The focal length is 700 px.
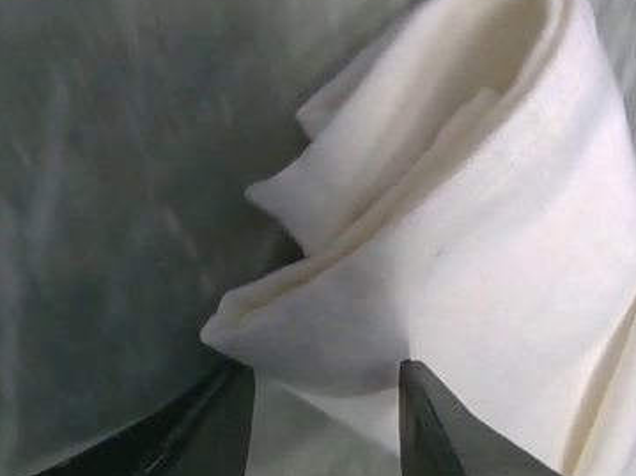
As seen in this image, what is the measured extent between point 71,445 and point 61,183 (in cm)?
5.7

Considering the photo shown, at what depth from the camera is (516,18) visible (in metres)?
0.14

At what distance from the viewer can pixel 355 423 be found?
0.546 feet

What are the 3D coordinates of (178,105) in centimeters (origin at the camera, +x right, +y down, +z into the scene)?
(-2.3, -2.2, 11.8)

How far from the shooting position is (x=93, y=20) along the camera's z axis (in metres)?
0.11

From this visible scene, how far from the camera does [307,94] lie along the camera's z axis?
12.9cm

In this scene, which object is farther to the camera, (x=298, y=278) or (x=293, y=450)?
(x=293, y=450)

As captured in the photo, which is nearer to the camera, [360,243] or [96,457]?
[96,457]

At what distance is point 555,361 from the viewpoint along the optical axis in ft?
0.60

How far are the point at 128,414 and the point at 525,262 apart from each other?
0.09 meters

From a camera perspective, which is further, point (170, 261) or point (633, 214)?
point (633, 214)

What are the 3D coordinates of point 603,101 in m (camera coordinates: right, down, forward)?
(0.062, -0.029, 0.149)

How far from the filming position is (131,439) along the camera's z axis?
0.311 ft

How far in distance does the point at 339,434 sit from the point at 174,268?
7.5cm

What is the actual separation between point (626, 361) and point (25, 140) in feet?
0.57

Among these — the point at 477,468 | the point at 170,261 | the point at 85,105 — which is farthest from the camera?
the point at 170,261

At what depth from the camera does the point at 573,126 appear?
143 millimetres

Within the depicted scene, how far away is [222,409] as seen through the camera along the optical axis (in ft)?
0.39

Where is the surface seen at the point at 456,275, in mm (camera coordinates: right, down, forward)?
(30, 8, 151)

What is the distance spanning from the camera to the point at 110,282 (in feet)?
0.41

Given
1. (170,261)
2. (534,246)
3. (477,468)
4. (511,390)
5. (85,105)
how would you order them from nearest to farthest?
(477,468) → (85,105) → (170,261) → (534,246) → (511,390)

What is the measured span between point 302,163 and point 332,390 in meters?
0.05

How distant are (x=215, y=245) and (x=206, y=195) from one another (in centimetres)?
1.1
